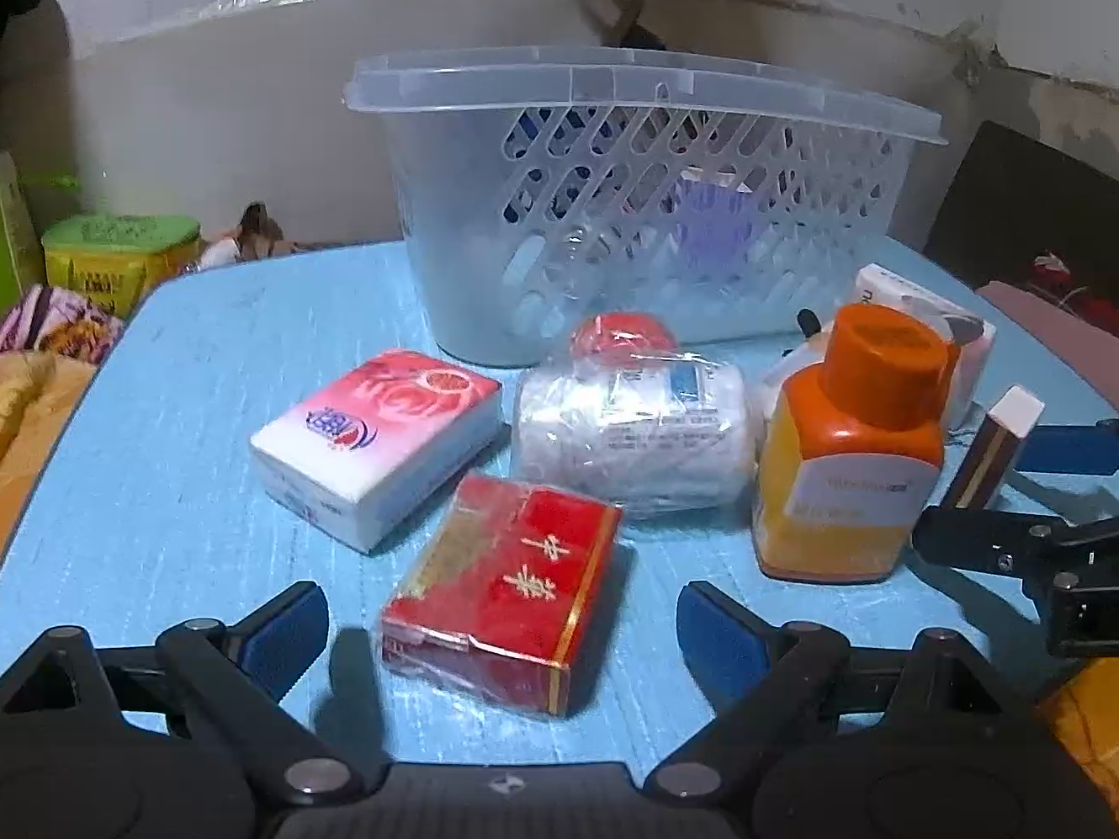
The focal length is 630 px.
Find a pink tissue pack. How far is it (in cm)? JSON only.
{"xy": [376, 436], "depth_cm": 18.3}
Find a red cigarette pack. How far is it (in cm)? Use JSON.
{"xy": [506, 592], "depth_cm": 14.1}
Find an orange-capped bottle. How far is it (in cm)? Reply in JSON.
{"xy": [851, 453], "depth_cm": 13.5}
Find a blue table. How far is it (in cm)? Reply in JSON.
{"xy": [166, 482], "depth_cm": 20.8}
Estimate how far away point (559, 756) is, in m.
0.132
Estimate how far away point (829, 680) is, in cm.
8.1
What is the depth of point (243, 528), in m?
0.191
